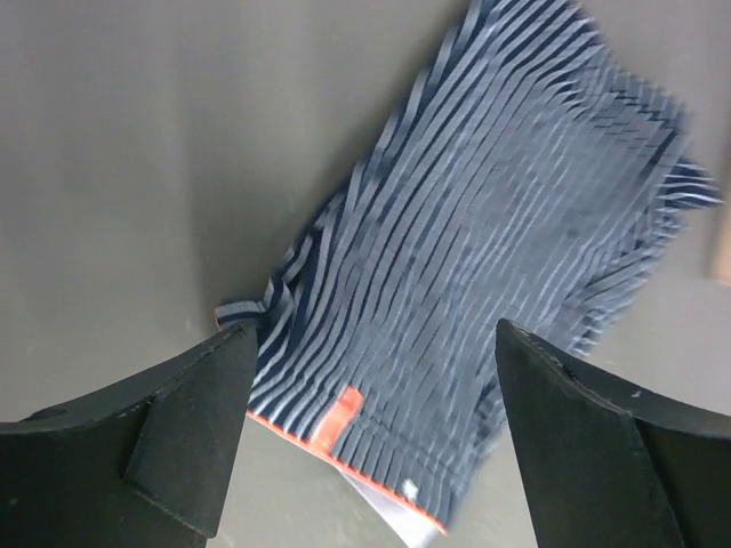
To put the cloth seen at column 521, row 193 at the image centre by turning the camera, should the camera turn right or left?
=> right
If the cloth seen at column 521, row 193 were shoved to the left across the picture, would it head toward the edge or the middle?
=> the middle
